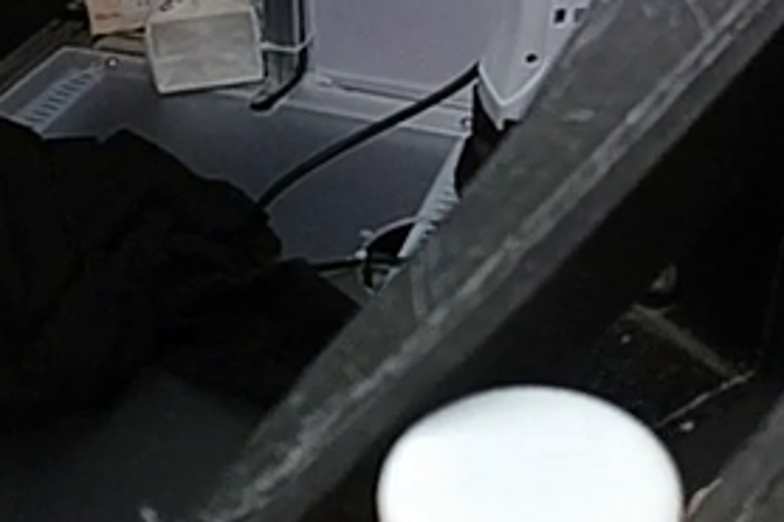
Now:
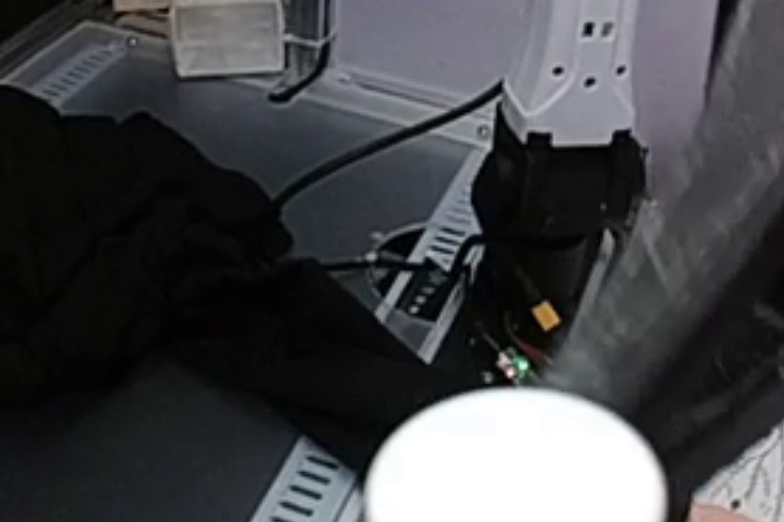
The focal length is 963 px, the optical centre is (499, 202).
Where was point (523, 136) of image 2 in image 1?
[500, 124]
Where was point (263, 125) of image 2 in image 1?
[246, 133]
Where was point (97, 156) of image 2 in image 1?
[80, 175]
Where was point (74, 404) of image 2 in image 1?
[73, 423]
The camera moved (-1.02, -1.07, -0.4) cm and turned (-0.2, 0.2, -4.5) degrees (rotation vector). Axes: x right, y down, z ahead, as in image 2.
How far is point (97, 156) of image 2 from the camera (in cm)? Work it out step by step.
Match in image 1: (80, 175)
Lens distortion: too large to triangulate
Estimated depth ≈ 58.4 cm
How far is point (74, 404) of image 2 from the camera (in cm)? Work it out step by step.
Match in image 1: (73, 423)
Lens distortion: too large to triangulate
Estimated depth ≈ 50.1 cm
